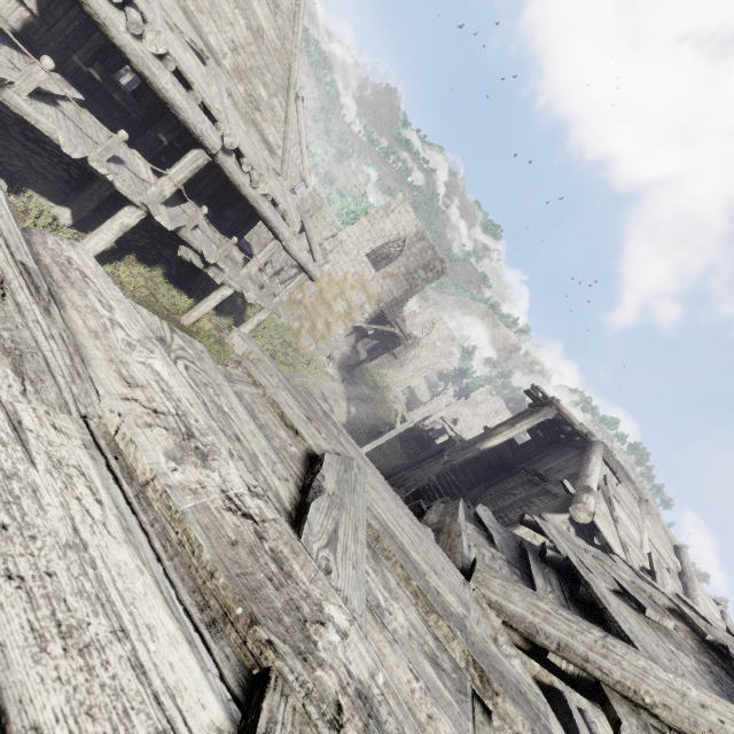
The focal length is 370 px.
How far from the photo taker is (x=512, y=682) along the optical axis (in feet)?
7.78

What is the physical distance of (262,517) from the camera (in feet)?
4.98

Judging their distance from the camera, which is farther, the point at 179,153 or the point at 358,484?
the point at 179,153

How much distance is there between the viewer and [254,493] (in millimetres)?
1593

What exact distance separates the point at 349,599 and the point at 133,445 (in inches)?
44.7

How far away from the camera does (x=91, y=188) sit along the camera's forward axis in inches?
396

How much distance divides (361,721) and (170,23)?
1143cm

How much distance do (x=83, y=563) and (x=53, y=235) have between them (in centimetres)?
188

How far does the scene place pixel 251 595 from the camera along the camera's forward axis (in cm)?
119

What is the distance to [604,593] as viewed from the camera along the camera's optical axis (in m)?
4.98

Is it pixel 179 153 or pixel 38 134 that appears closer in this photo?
pixel 38 134

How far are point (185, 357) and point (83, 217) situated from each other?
11.7 m

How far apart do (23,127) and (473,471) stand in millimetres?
21563

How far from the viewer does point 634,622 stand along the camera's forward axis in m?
4.64

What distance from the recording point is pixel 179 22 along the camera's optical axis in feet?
27.5

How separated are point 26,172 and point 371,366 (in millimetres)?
36199

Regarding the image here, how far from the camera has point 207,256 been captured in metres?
11.0

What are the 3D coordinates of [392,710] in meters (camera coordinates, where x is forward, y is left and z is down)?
(1.30, -0.09, 1.22)

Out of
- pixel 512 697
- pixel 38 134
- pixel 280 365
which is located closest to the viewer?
pixel 512 697

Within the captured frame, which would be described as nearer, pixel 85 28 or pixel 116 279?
pixel 85 28

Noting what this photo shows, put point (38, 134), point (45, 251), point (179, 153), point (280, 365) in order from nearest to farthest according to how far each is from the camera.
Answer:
point (45, 251) → point (38, 134) → point (179, 153) → point (280, 365)

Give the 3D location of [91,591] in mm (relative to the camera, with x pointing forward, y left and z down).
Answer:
(936, 703, 572)

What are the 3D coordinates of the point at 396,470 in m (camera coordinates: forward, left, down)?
(23.94, -1.91, 6.77)
